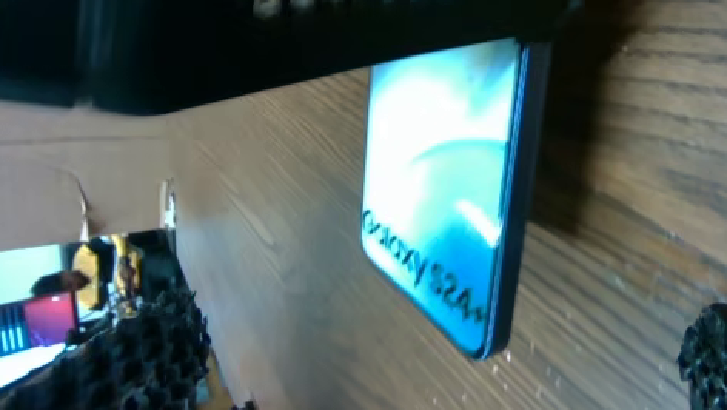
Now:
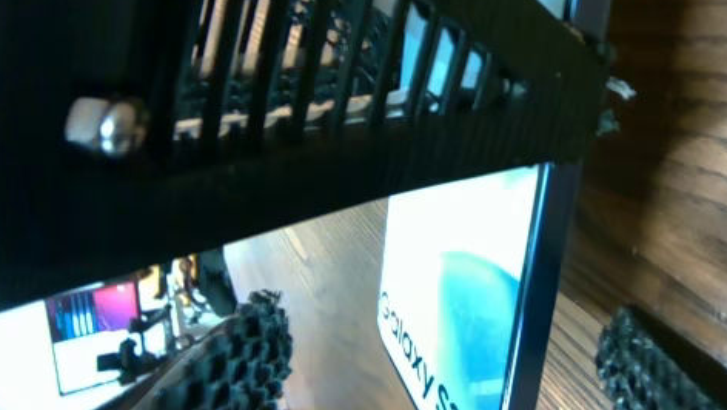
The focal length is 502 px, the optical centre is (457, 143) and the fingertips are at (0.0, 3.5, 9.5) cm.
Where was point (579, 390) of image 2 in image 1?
[552, 326]
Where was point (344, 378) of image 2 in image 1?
[314, 355]
